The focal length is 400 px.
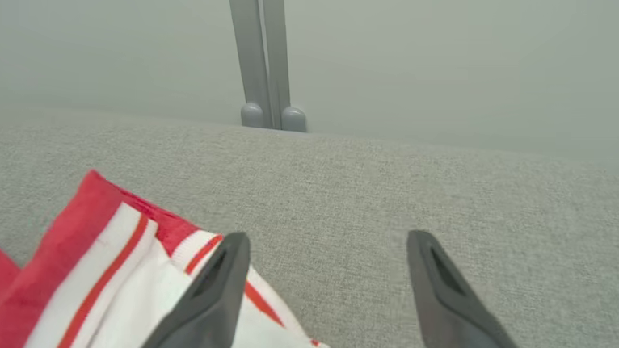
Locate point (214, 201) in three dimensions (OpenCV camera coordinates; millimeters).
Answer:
(-61, 18, 258)

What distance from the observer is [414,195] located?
0.26 metres

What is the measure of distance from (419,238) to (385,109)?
520 millimetres

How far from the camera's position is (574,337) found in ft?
0.58

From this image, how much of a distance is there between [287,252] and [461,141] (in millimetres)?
457

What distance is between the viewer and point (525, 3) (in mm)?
480

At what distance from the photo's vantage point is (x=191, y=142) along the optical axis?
1.076ft

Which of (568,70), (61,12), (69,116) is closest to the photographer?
(69,116)

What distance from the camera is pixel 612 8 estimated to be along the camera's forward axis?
0.46 meters

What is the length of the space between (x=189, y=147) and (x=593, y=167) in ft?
1.02

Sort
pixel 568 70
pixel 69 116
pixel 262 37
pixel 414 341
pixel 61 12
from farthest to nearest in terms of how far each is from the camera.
pixel 61 12
pixel 262 37
pixel 568 70
pixel 69 116
pixel 414 341

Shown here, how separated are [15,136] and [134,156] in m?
0.12

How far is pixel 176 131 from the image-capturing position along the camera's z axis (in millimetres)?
342

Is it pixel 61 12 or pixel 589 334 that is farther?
pixel 61 12

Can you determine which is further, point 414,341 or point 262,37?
point 262,37

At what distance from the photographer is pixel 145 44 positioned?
25.12 inches

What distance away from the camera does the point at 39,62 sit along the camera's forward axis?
2.327ft

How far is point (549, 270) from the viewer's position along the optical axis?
0.21 metres

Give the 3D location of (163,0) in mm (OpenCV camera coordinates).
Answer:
(-206, -246, 589)

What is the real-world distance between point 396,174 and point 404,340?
0.448 ft

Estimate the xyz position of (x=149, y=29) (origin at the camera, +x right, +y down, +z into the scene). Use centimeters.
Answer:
(-23.9, -21.7, 62.1)

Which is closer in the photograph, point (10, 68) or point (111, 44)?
point (111, 44)
